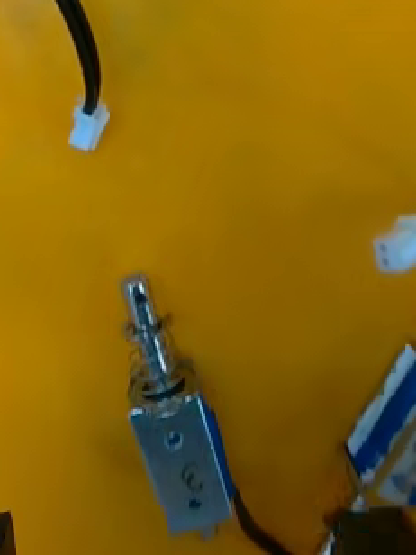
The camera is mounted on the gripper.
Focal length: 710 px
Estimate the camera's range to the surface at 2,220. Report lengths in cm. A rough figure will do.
About 13 centimetres.
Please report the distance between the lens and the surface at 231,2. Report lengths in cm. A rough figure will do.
About 12 centimetres.
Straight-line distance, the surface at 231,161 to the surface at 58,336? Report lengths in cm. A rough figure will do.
About 5 centimetres.
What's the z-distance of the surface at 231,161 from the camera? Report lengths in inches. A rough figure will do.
About 5 inches.
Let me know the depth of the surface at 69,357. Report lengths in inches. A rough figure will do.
About 6 inches.
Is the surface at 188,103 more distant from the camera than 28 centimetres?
No.
